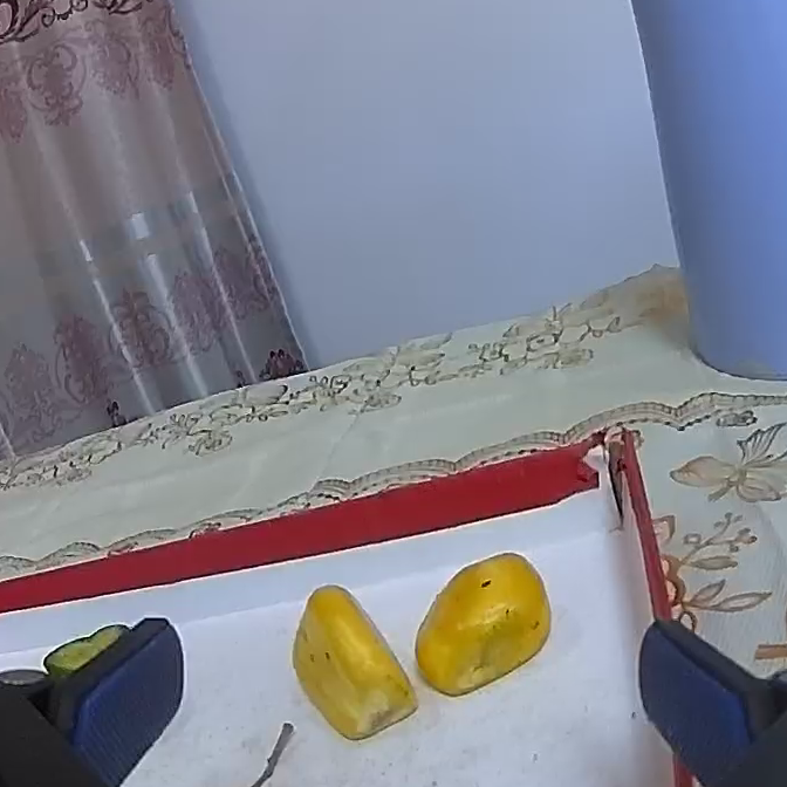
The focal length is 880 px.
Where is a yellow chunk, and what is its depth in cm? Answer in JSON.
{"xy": [485, 625], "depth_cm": 24.3}
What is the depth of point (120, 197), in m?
1.256
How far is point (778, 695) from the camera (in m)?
0.095
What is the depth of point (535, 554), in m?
0.305
